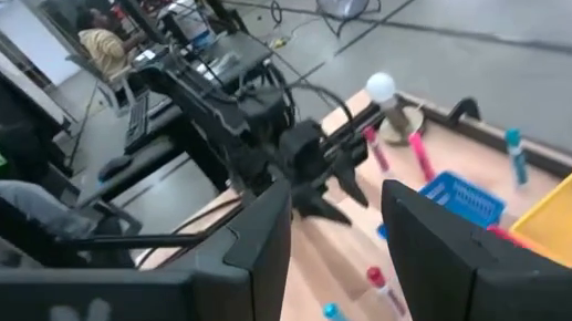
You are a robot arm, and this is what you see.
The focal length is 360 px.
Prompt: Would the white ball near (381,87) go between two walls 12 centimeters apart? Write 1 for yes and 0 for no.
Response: 1

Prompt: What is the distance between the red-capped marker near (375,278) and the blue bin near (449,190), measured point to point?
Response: Roughly 22.5 centimeters

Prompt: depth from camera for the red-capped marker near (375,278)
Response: Roughly 43.0 centimeters

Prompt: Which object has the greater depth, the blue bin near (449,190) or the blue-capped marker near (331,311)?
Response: The blue bin

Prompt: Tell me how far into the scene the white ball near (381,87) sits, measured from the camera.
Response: Roughly 69.4 centimeters

